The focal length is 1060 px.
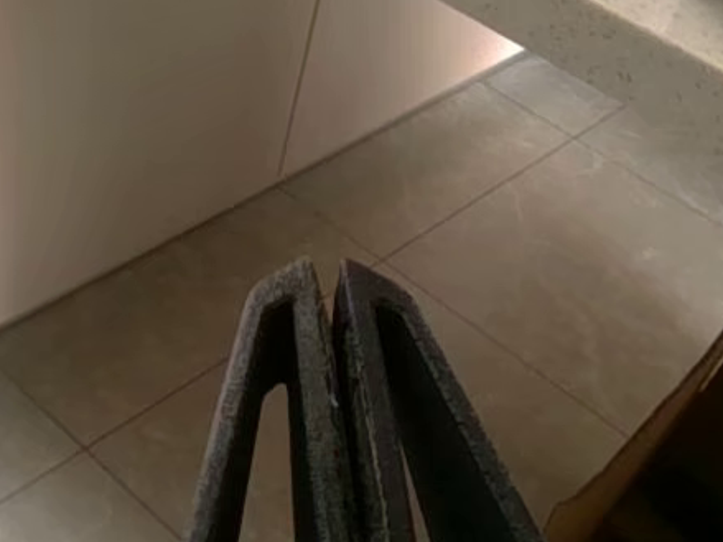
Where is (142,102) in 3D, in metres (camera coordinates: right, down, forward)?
(-0.257, -0.194, 1.219)

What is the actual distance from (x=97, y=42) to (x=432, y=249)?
0.720 metres

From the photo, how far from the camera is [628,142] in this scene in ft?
6.583

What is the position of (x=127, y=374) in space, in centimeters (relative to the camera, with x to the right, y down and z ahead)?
(-30.5, 13.4, 134.0)

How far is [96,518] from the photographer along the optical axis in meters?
1.179

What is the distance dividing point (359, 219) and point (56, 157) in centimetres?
62.6

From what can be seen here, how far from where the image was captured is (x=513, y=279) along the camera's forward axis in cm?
166.9

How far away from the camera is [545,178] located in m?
1.871

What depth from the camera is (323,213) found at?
65.80 inches

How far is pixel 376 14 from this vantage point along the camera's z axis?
1.549m

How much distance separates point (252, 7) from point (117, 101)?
220 mm

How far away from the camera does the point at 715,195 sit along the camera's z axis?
1949 millimetres

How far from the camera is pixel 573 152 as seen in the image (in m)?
1.948

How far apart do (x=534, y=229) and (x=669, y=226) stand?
253 millimetres

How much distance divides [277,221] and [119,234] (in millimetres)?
348

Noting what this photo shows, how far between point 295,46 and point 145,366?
18.31 inches

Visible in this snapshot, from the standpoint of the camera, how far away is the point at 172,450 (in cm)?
127.4

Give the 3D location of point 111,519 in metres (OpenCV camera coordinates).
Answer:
(-0.290, 0.286, 1.184)
